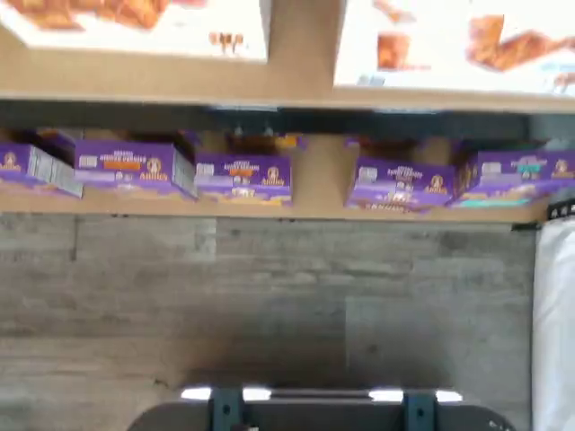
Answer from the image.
**Question:** Depth comparison between the spot at pixel (16,109) and the spot at pixel (41,349): which is farther? Use a full sentence.
**Answer:** Of the spot at pixel (16,109) and the spot at pixel (41,349), the more remote from the camera is the spot at pixel (41,349).

**Question:** Please identify which of the spot at pixel (112,74) and the spot at pixel (69,311) is nearest the camera. Use a full sentence.
**Answer:** Of the two, the spot at pixel (112,74) and the spot at pixel (69,311), the one nearest the camera is the spot at pixel (112,74).

**Question:** What is the Euclidean distance between the spot at pixel (69,311) and the spot at pixel (112,74)? Use a full sentence.
**Answer:** distance from the spot at pixel (69,311) to the spot at pixel (112,74) is roughly 81.5 cm

**Question:** From where this photo was taken, how far away is the spot at pixel (181,322)? Use a full sentence.
**Answer:** The spot at pixel (181,322) has a depth from the camera of 101.6 cm.

**Question:** How far from the camera would you say the spot at pixel (67,196) is? Use a full sentence.
**Answer:** The spot at pixel (67,196) lies at roughly 95.4 cm from the camera.

**Question:** How far apart are the spot at pixel (355,227) and the spot at pixel (41,349) in real space, point to point? Use a full sentence.
**Answer:** Between the spot at pixel (355,227) and the spot at pixel (41,349), the distance is 62.8 cm.

